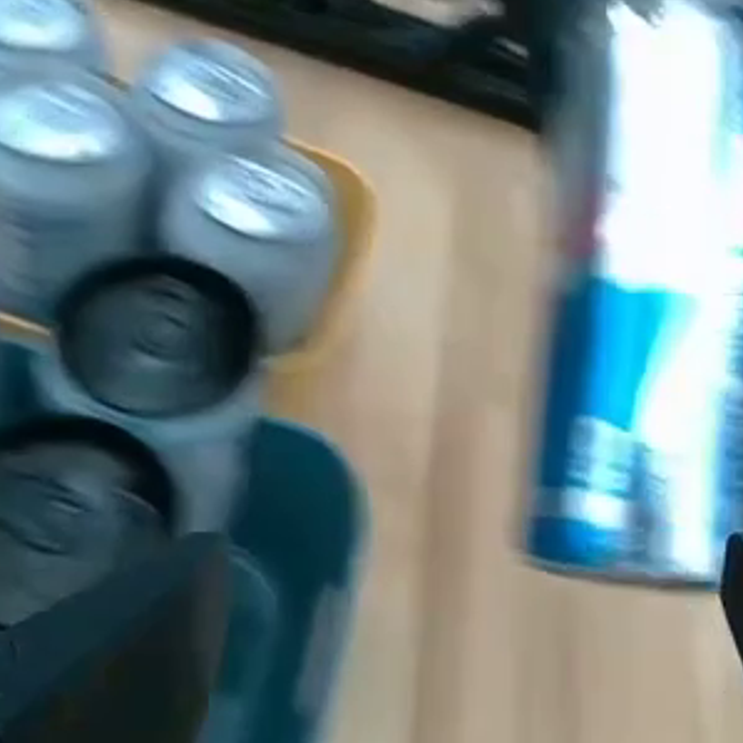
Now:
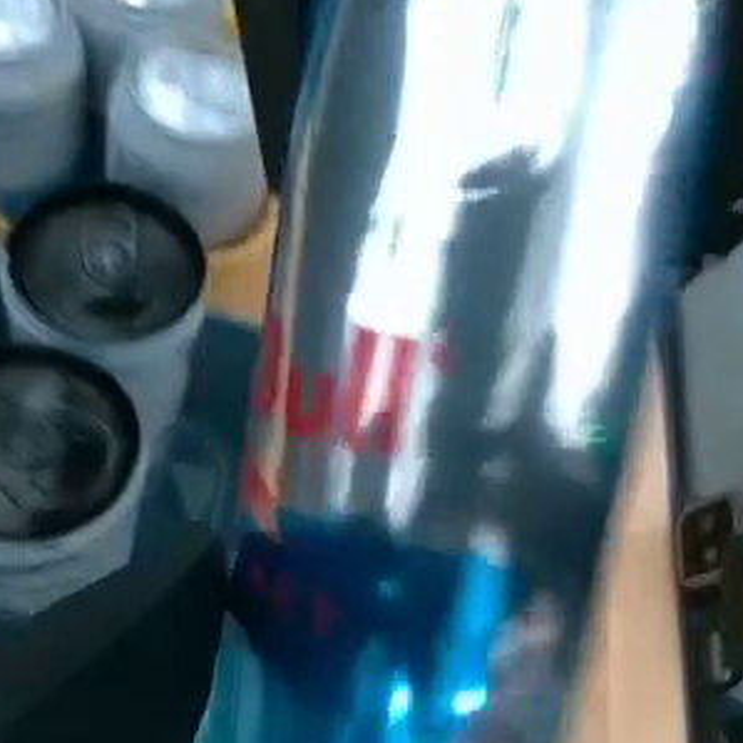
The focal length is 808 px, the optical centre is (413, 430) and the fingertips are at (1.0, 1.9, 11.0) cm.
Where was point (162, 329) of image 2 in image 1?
[216, 407]
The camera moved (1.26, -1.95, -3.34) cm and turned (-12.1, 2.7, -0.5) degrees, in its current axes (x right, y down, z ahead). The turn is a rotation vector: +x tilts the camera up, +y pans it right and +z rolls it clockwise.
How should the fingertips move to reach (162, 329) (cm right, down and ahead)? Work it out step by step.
In image 1: (216, 407)
Lens distortion: small
With the camera's turn undone = (216, 407) rotated by (12.1, -2.7, 0.5) degrees = (170, 229)
Parallax in y = 229 − 329 = -100 px
Pixels from centre = 229 − 430 = -201 px
Depth = (focal length × move down − pixels from centre × move ahead) / parallax = (808 × (-1.95) − (-201) × (-3.34)) / (-100) = (-1575.6 − 671.34) / (-100) = -2246.94 / (-100) = 22.5 cm
Right of the camera = (x − centre x) × depth / focal length = (162 − 413) × 22.5 / 808 = -7.0 cm
Down from the camera = (y − centre y) × depth / focal length = (329 − 430) × 22.5 / 808 = -2.8 cm
From the fingertips = (right, down, depth) − fingertips = (-7.0, -2.8, 22.5) − (1.0, 1.9, 11.0) = (-8.0, -4.7, 11.5) cm
Would closing now pinch that exact spot? no
